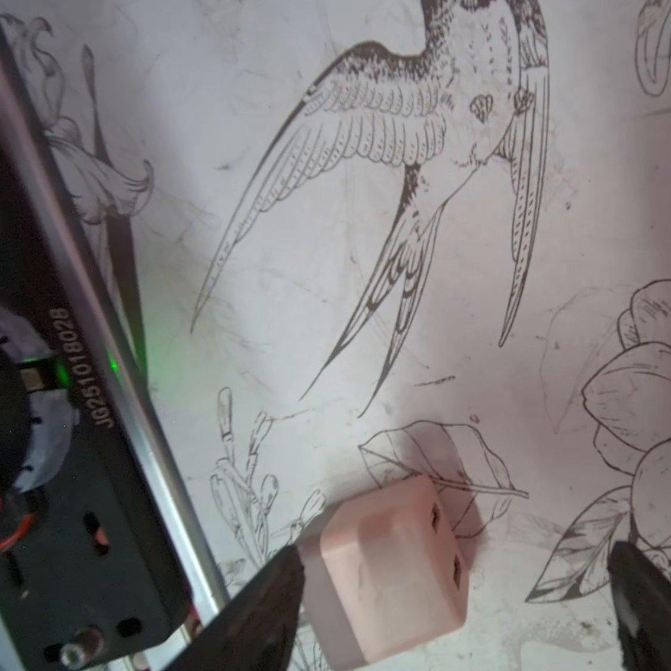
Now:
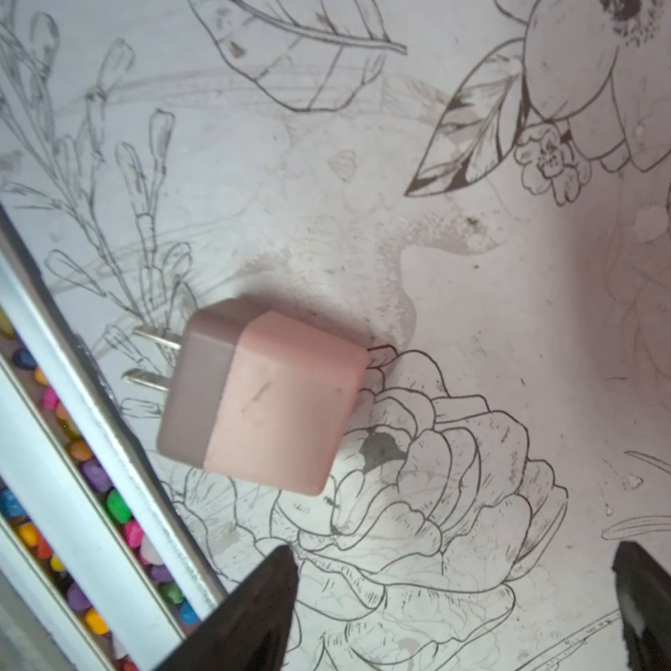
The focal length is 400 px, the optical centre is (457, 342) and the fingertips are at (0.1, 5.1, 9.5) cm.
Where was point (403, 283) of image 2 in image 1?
out of view
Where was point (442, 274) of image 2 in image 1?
[558, 666]
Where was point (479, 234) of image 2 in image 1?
[592, 636]
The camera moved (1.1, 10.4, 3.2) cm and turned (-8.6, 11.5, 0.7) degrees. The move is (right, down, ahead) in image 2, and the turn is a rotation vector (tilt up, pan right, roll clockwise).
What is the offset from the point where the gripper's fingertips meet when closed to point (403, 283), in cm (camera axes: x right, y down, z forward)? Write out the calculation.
In image 1: out of view, so can't triangulate
Depth by eye ≈ 12.7 cm
Right of the camera ≈ -1.7 cm
Down from the camera ≈ -1.7 cm
Offset = (right, down, depth) - fingertips = (-1.7, -1.7, 12.7) - (0.1, 5.1, 9.5) = (-1.8, -6.8, 3.2) cm
Between the fingers? no
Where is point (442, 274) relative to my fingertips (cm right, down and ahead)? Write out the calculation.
In image 1: (558, 666)
Lens distortion: small, but non-square pixels can throw off triangulation
Depth by eye ≈ 12.7 cm
Right of the camera ≈ -0.5 cm
Down from the camera ≈ -2.0 cm
Offset = (right, down, depth) - fingertips = (-0.5, -2.0, 12.7) - (0.1, 5.1, 9.5) = (-0.6, -7.1, 3.2) cm
Between the fingers? no
